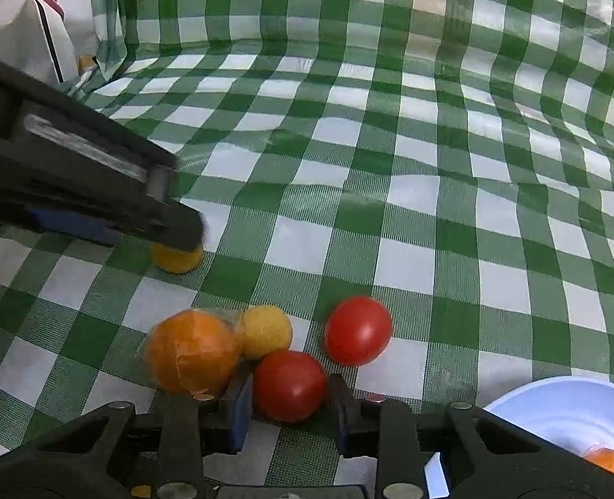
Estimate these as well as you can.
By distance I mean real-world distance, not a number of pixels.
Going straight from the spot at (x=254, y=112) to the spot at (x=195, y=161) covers 8.0 centimetres.
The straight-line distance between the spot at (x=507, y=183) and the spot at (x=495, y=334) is 13.2 centimetres.
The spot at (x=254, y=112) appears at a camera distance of 30.6 centimetres.
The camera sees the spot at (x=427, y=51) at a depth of 35.0 centimetres.
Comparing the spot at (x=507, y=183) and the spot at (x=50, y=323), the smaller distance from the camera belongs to the spot at (x=50, y=323).
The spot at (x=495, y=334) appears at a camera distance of 18.4 centimetres.
